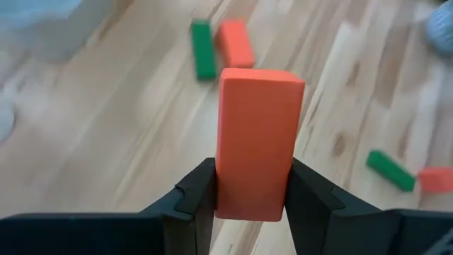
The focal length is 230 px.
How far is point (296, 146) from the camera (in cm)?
29.9
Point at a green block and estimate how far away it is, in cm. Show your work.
Location: (379, 161)
Edge pixels: (368, 154), (413, 186)
Span in the image = sqrt((413 - 368)^2 + (186 - 154)^2) = 55 px
Physical span ≈ 8.0 cm
Depth = focal length * physical span / span in the image = 230 * 8.0 / 55 = 33.5 cm
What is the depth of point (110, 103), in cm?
24.4
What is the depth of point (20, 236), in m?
0.03
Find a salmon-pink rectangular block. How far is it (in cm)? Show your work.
Location: (434, 176)
Edge pixels: (435, 168), (435, 192)
Span in the image = 192 - 168 = 24 px
Physical span ≈ 3.5 cm
Depth = focal length * physical span / span in the image = 230 * 3.5 / 24 = 33.5 cm
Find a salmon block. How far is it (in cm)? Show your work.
Location: (262, 93)
Edge pixels: (217, 142), (293, 146)
Span in the image = sqrt((293 - 217)^2 + (146 - 142)^2) = 76 px
Physical span ≈ 2.8 cm
Depth = focal length * physical span / span in the image = 230 * 2.8 / 76 = 8.5 cm
